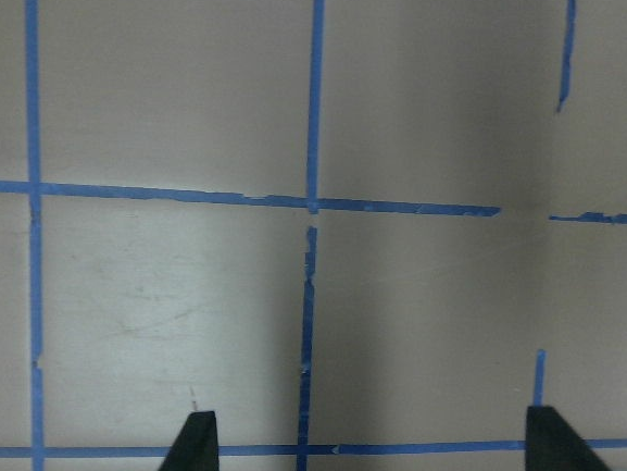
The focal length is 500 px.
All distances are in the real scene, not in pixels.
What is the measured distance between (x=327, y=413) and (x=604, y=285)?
0.311 metres

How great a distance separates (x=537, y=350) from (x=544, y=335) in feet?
0.057

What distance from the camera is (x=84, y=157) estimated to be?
17.46 inches

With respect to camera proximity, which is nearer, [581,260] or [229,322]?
[229,322]

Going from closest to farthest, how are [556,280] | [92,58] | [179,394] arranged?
[92,58] < [179,394] < [556,280]

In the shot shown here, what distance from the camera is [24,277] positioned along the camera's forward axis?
447mm

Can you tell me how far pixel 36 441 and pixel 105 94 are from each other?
0.317 metres

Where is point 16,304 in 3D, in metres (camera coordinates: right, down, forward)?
(-0.260, 0.060, 0.449)

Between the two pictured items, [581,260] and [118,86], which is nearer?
[118,86]

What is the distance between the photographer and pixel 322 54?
458mm

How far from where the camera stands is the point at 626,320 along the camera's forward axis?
51.5 cm

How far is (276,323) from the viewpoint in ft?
1.559

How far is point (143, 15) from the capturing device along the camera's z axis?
438 mm

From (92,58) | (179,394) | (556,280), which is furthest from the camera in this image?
(556,280)

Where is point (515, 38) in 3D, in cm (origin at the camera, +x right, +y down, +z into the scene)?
(19.3, -18.8, 47.6)

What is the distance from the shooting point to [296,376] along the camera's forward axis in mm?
482

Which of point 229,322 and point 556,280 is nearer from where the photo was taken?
point 229,322

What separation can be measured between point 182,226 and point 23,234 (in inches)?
5.27

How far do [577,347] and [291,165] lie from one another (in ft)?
1.138

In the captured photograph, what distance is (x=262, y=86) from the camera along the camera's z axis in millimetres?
454

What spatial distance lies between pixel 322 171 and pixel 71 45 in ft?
0.784

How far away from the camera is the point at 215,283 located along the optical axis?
466mm

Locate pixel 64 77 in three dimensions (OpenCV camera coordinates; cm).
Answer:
(-21.2, -13.4, 43.6)
